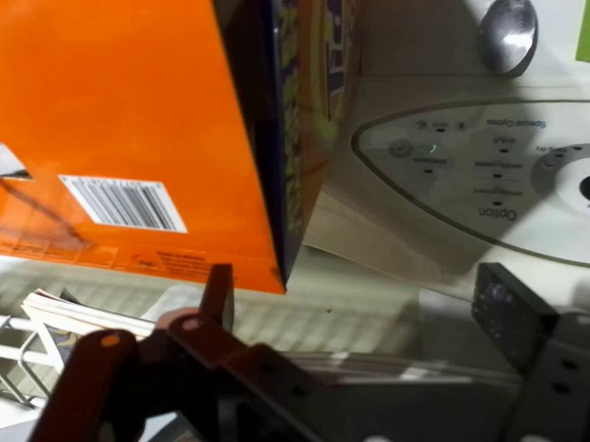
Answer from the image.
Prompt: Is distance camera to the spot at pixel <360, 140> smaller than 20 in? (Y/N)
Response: Y

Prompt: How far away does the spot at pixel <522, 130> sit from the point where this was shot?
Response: 35.8 cm

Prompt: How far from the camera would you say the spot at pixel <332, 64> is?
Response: 23.9 cm

